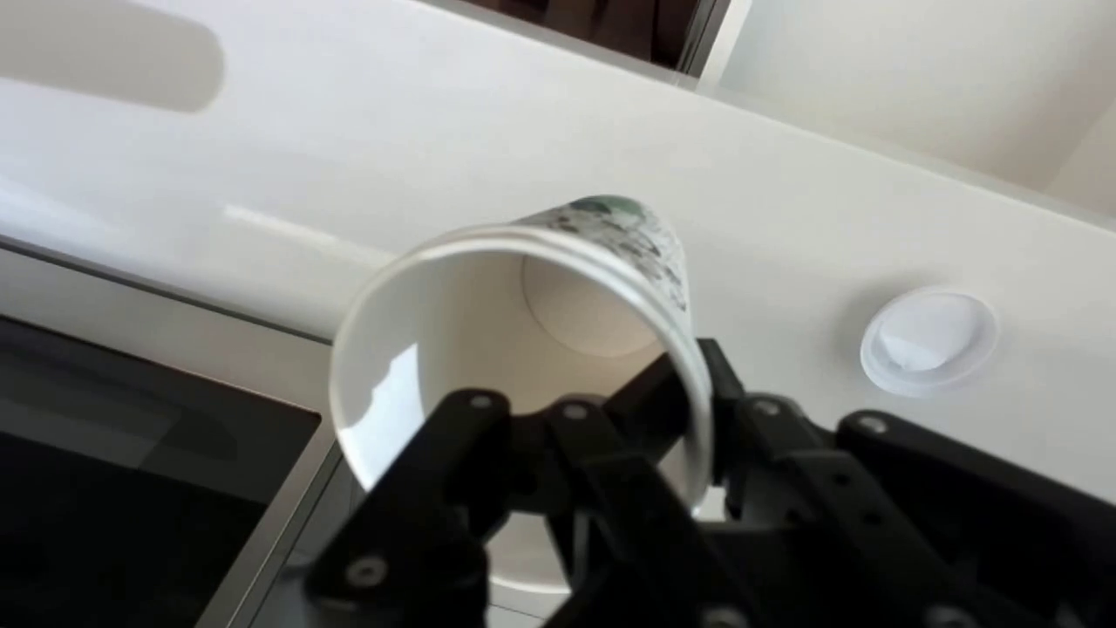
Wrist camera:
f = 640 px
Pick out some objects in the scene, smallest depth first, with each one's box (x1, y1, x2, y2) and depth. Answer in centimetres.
1. black glass oven: [0, 317, 321, 628]; 39.2 cm
2. white plastic lid: [861, 287, 999, 397]; 45.4 cm

